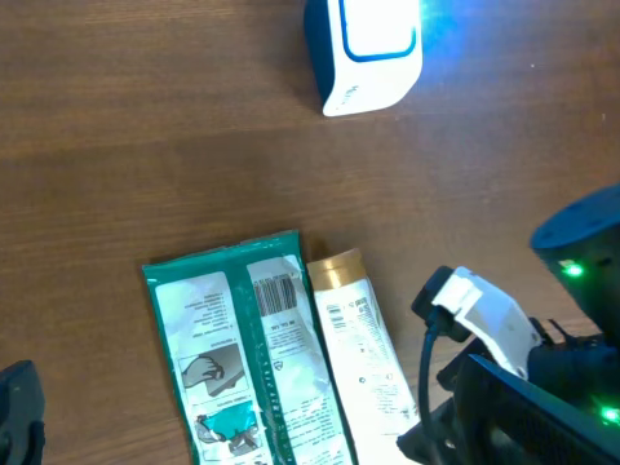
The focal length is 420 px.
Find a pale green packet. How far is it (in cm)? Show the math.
Pixel: (255, 392)
Endpoints: (173, 383), (319, 347)
Size in pixels = √((319 - 173)² + (383 - 347)²) = 150 px
Real size ≈ 12.9 cm
Distance = focal length × real size / size in pixels = 420 × 12.9 / 150 = 36.1 cm
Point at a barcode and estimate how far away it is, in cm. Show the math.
Pixel: (274, 289)
Endpoints: (257, 299), (294, 290)
Size in pixels = √((294 - 257)² + (299 - 290)²) = 38 px
Real size ≈ 3.5 cm
Distance = focal length × real size / size in pixels = 420 × 3.5 / 38 = 38.7 cm
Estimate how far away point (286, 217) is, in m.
0.399
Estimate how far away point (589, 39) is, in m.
0.518
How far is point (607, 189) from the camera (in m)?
0.227
